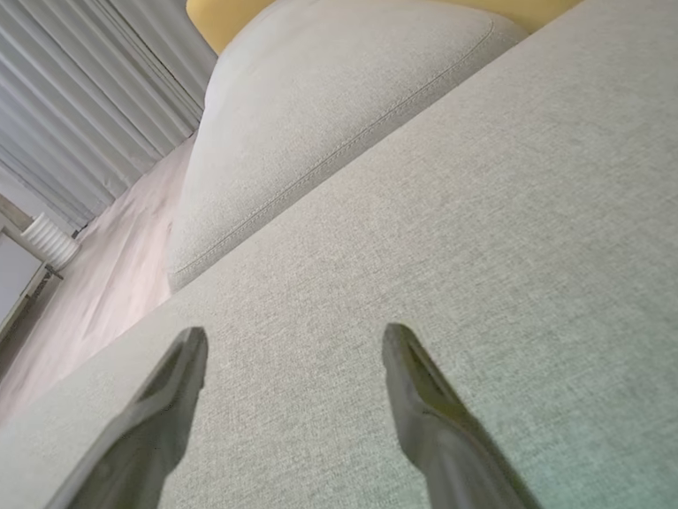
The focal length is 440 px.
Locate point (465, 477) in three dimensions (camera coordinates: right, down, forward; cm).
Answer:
(1.9, 3.4, 6.6)

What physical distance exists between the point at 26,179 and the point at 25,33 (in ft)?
3.691

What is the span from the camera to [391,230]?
25.6 cm

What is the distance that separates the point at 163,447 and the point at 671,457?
5.11 inches

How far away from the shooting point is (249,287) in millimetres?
305

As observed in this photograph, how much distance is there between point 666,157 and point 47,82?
4.023m

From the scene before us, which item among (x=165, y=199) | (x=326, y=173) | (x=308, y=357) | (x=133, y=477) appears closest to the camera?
(x=133, y=477)

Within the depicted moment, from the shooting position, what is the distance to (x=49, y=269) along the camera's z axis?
2.860m

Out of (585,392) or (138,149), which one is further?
(138,149)

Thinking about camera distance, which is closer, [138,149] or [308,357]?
[308,357]

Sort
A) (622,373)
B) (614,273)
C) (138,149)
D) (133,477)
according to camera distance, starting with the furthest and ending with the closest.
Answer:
(138,149) → (614,273) → (622,373) → (133,477)

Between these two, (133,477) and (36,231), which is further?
(36,231)

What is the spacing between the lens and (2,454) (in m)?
0.377

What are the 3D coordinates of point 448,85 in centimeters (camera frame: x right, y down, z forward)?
(11.8, -18.4, 51.8)

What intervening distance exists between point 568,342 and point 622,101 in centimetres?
14.0

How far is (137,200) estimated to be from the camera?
3047 mm

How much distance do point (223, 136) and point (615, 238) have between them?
0.716 metres

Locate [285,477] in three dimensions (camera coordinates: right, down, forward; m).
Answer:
(-0.022, 0.093, 0.171)

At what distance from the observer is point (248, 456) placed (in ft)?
0.620

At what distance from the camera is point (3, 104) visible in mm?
3201

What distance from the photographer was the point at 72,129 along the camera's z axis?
3.387 m

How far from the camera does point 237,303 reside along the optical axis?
29.9 cm

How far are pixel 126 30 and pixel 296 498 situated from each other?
12.345 feet
